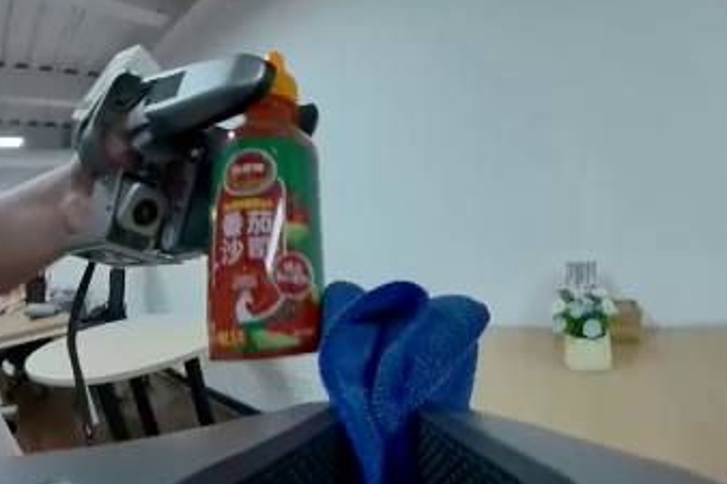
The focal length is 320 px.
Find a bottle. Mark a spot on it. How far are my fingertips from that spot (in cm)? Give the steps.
Where the fingertips would meet: pixel (362, 395), depth ≈ 10.7 cm
Bottle: pixel (267, 235), depth ≈ 12.7 cm
Ahead = object depth - fingertip depth = 12.7 - 10.7 = 2.0 cm
Right of the fingertips ≈ -3.9 cm
Down from the fingertips ≈ -5.6 cm
Straight-line distance = √(ahead² + right² + down²) = √(2.0² + (-3.9)² + (-5.6)²) = 7.1 cm
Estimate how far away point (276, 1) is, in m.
1.352
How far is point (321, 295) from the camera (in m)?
0.134
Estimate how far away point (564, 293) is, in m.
0.705
